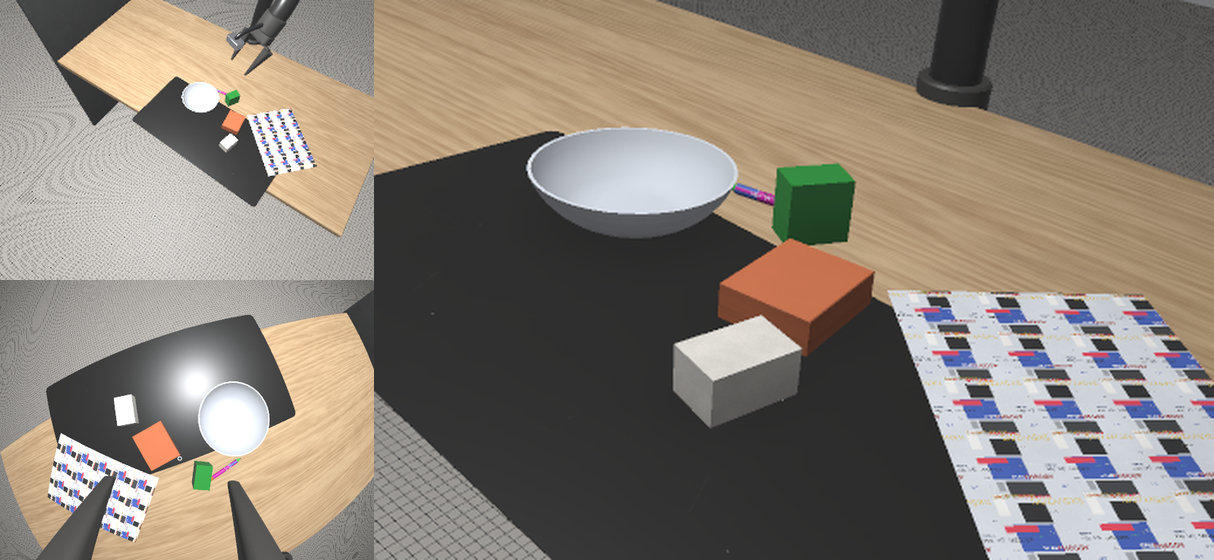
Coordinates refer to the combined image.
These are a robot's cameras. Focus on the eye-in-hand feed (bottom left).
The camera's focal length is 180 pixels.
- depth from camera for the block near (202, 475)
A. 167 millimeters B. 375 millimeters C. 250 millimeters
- B
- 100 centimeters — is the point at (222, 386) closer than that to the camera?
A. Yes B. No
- A
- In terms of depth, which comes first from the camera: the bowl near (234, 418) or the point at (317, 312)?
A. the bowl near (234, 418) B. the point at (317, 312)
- A
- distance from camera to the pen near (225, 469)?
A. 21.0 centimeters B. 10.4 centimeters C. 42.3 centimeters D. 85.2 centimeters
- C
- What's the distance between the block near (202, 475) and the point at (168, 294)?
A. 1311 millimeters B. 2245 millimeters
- A
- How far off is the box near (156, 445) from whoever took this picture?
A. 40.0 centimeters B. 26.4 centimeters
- A
